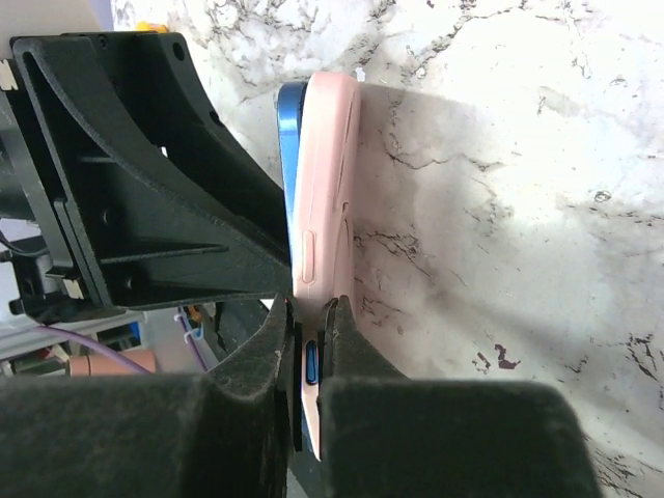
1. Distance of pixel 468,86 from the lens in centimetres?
14.0 centimetres, roughly.
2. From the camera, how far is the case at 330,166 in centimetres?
Around 12.7 centimetres.
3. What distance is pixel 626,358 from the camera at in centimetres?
Roughly 11.8 centimetres from the viewpoint.
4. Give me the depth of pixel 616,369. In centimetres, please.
12.1 centimetres or so.
